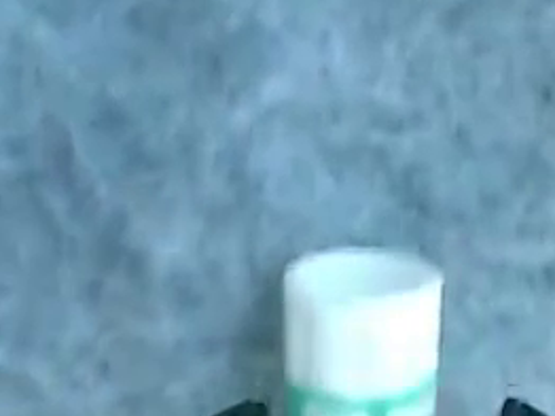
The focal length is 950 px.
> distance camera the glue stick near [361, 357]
0.110 meters
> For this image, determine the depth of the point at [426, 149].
0.128 meters
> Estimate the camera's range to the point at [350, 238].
0.132 meters
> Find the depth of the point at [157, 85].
0.128 meters
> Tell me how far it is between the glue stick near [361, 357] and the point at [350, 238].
0.025 meters
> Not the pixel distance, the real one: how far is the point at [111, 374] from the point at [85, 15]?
0.050 meters
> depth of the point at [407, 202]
0.130 meters
